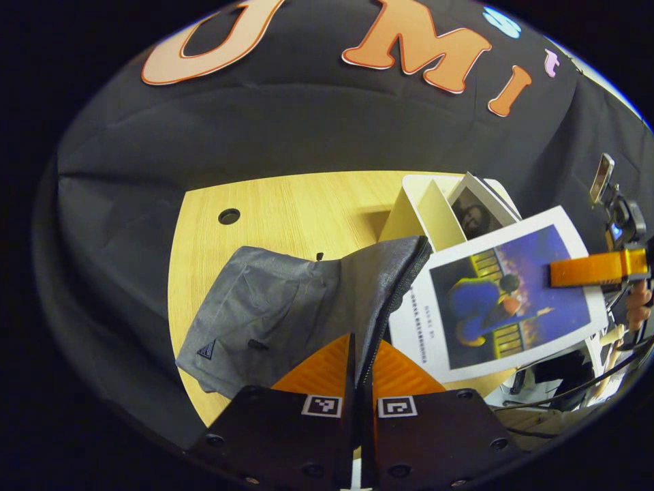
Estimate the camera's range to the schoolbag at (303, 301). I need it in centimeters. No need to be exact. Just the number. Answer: 36
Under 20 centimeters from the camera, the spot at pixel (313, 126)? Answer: nope
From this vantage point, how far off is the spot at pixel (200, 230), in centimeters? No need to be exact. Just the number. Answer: 47
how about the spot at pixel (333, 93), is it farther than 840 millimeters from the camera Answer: nope
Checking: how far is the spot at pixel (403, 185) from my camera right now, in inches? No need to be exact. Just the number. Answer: 14
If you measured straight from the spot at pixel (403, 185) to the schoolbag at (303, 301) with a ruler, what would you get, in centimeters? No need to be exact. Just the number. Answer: 29
